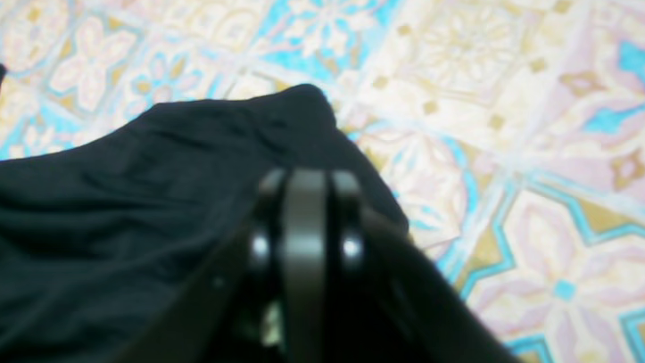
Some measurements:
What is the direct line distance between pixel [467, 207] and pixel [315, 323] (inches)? 6 inches
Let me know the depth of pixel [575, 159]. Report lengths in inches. 8 inches
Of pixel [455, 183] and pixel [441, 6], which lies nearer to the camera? pixel [455, 183]
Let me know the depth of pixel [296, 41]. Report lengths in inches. 12 inches
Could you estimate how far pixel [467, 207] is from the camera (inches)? 9 inches
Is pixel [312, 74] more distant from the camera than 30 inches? no
